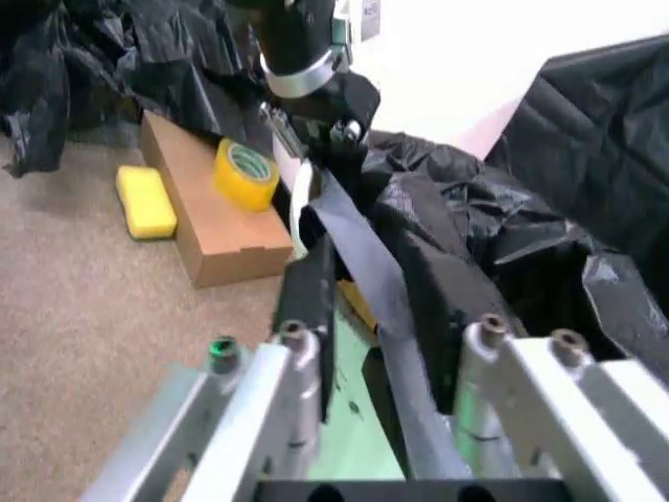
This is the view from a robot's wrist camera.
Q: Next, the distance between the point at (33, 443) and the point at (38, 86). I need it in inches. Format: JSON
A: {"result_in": 14}
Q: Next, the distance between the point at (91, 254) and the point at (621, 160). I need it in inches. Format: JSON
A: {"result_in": 27}
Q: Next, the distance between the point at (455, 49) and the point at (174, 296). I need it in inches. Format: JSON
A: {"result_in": 20}
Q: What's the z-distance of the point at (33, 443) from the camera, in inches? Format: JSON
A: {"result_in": 13}
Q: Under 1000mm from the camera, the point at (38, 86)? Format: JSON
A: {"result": true}
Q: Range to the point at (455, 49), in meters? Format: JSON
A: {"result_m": 0.52}
